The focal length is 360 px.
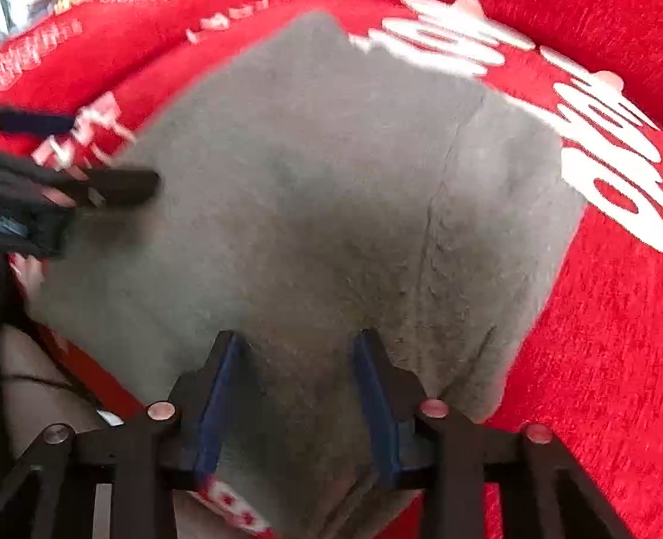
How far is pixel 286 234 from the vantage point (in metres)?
0.14

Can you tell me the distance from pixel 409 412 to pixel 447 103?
16.6 cm

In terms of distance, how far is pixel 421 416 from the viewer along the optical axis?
0.248 ft

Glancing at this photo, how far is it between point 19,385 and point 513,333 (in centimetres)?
32.4

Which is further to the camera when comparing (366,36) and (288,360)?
(366,36)

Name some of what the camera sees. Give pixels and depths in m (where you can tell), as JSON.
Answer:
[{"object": "red blanket", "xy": [630, 320]}, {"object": "garment", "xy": [335, 202], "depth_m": 0.141}]

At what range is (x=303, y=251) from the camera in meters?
0.13

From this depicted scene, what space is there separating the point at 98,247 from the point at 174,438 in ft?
0.36

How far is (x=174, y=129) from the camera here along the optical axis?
160 millimetres

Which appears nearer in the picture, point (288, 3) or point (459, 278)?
point (459, 278)

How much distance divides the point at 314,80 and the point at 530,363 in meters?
0.19

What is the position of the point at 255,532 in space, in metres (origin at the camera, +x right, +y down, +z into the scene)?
(-0.038, 0.149, 0.163)

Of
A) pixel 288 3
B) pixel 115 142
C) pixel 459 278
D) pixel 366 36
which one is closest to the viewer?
pixel 459 278

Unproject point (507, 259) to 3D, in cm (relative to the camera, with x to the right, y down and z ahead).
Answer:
(6.6, -0.3, 12.6)

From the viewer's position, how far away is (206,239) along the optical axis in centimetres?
13.5

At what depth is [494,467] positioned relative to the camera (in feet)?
0.22

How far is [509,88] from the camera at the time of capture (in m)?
0.27

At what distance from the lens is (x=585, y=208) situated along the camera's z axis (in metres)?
0.20
